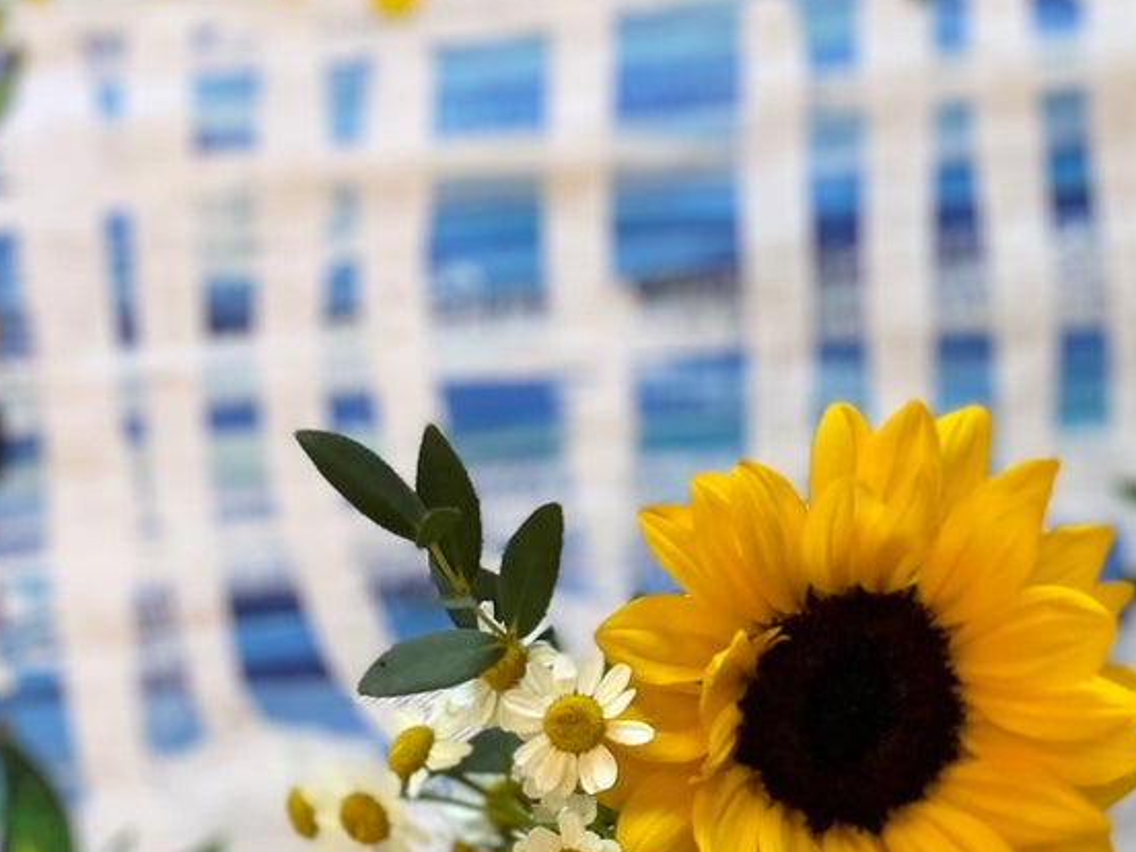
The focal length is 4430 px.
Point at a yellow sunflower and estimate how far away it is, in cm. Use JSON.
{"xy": [879, 708], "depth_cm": 75.8}
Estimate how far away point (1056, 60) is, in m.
1.045
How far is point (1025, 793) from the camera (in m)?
0.769
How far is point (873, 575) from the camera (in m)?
0.760
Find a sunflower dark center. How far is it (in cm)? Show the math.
Position in the image: (855, 708)
Edges: (811, 828), (894, 597)
Span in the image = √((894 - 811)² + (828 - 597)²) = 245 px
Real span ≈ 4.2 cm
Distance from the camera = focal length · real span / span in the image = 4430 · 4.2 / 245 = 75.9 cm
